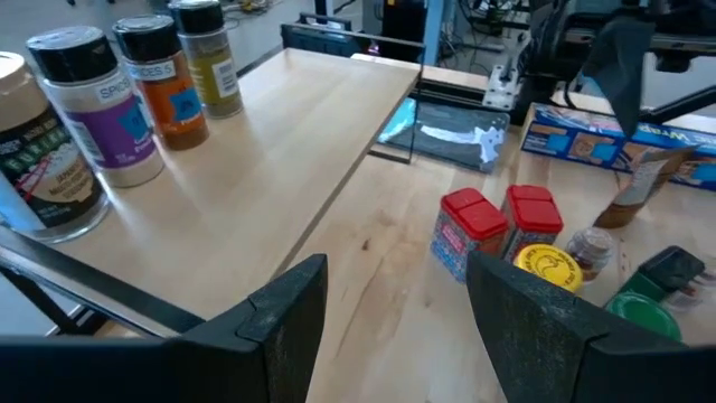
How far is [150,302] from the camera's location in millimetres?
180

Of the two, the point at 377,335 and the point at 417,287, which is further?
the point at 417,287

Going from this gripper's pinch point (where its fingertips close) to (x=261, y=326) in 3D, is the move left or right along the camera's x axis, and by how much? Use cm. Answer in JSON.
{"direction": "left", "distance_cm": 2.7}

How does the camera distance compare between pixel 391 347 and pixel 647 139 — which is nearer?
pixel 391 347

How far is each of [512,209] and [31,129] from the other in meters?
0.394

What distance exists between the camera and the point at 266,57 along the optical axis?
2.886 metres

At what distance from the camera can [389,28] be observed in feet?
7.939

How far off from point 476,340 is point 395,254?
12.9cm

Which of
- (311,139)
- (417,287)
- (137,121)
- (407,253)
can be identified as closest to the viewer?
(137,121)

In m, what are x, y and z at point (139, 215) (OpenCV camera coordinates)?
(-0.167, 0.008, 0.272)

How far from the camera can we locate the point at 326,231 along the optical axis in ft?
1.505

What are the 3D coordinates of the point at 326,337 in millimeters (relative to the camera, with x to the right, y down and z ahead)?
(-34, 131, 356)

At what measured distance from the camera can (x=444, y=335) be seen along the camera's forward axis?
0.360 metres

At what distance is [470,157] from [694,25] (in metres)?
0.322

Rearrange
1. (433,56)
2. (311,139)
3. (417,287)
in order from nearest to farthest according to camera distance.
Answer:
1. (311,139)
2. (417,287)
3. (433,56)

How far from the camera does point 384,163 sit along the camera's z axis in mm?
563

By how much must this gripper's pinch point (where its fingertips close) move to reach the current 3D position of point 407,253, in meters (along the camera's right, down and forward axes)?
(0.046, 0.039, 0.325)

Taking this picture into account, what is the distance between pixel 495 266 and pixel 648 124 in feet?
2.064

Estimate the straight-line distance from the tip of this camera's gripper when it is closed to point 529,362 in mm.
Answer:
46

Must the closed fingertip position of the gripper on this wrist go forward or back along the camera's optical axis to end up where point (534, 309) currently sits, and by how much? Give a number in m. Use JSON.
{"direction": "back", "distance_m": 0.039}

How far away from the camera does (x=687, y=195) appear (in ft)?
1.698

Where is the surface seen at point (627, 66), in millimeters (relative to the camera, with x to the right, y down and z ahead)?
(190, -98, 255)

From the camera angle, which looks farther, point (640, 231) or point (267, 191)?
point (640, 231)

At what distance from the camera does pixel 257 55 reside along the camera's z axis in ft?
9.625

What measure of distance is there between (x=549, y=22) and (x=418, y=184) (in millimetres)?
314

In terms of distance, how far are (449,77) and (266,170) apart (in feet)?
1.898

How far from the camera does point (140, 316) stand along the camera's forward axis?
0.179 meters
